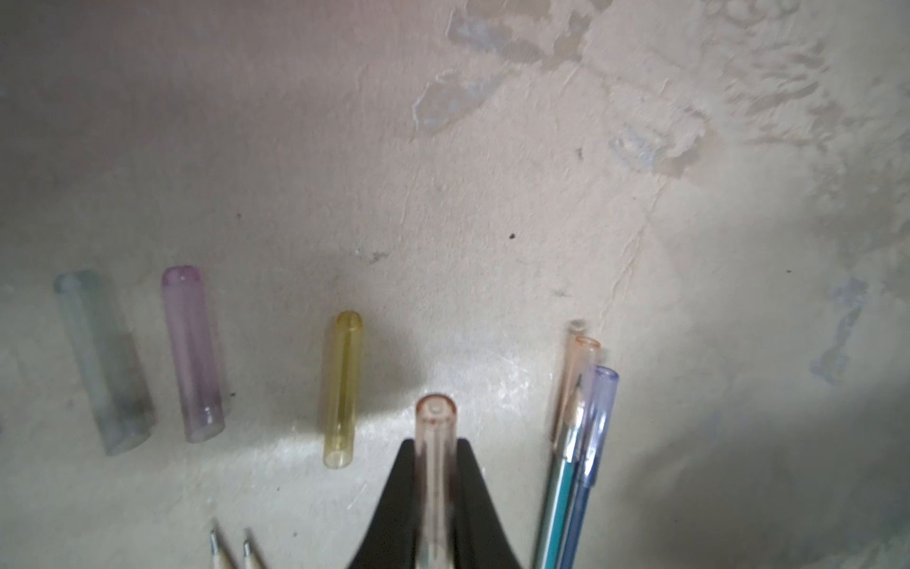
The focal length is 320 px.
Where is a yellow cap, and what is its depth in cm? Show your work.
Position in the image: (342, 389)
Edge pixels: (335, 468), (349, 311)
Apparent size = sqrt((349 - 335)^2 + (468 - 311)^2) = 158 px
Real size ≈ 5.3 cm
Depth = focal length * real size / apparent size = 320 * 5.3 / 158 = 10.7 cm
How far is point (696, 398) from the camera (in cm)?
15.2
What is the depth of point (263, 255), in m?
0.10
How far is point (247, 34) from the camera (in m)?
0.09
